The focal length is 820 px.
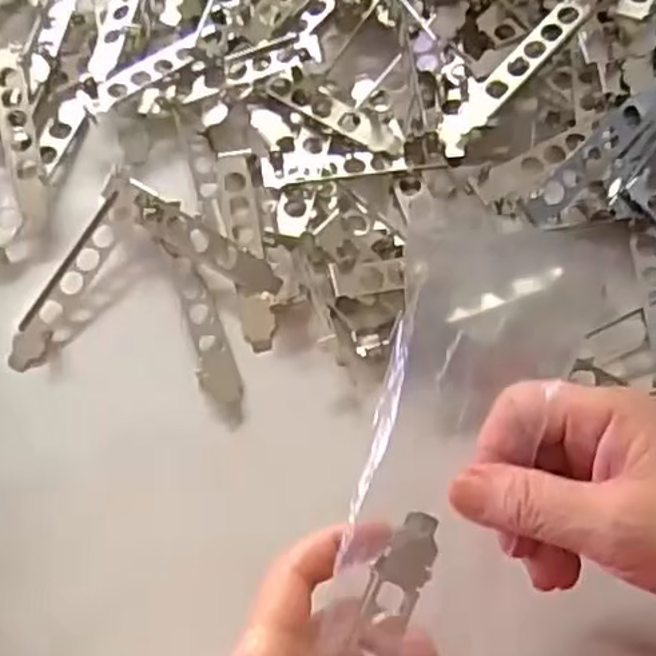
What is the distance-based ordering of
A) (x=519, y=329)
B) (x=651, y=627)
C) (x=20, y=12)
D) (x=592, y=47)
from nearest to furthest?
1. (x=651, y=627)
2. (x=519, y=329)
3. (x=592, y=47)
4. (x=20, y=12)

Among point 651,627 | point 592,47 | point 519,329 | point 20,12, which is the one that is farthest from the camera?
point 20,12

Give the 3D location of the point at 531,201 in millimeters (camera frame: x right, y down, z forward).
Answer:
(110, -69, 439)

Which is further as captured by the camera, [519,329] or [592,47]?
[592,47]

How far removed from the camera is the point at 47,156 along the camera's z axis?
505 millimetres

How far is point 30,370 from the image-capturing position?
0.456m

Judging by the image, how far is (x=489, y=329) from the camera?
43.2 centimetres

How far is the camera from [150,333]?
1.506 feet

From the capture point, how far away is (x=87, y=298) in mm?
466

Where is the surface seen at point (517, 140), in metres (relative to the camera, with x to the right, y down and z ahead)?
(0.111, -0.109, 0.474)

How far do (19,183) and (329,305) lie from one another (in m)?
0.191

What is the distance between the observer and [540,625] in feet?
1.241

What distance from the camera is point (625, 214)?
1.461 feet

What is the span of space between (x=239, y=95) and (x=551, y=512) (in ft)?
1.042

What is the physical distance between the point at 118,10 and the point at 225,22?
0.069 metres

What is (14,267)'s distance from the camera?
48.4 centimetres

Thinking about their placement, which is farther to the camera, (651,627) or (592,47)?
(592,47)

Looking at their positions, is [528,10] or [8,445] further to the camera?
[528,10]

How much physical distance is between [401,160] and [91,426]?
0.733ft

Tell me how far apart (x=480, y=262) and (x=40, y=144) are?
0.879 ft

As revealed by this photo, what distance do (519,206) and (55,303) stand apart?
260mm

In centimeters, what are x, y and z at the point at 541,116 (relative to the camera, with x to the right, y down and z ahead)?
(12.6, -12.4, 47.7)

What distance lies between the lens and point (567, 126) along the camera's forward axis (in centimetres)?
46.8
